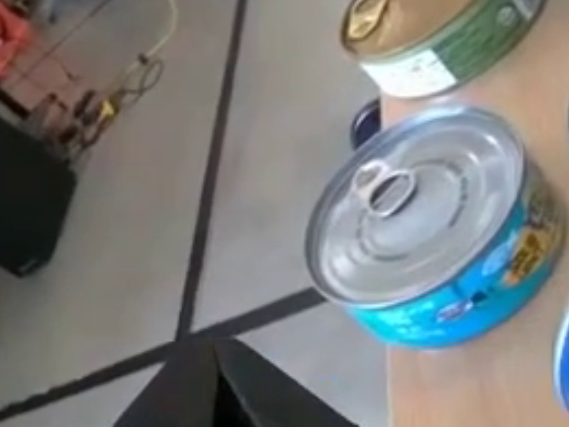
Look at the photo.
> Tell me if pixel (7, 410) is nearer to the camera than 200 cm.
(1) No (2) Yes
(1) No
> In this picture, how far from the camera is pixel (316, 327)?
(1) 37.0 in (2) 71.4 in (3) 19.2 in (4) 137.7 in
(2) 71.4 in
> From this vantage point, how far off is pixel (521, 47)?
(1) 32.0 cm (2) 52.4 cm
(1) 32.0 cm
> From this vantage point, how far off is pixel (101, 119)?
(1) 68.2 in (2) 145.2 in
(2) 145.2 in
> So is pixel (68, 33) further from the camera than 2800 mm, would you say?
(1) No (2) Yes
(2) Yes
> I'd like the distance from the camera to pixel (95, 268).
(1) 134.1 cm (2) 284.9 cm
(2) 284.9 cm
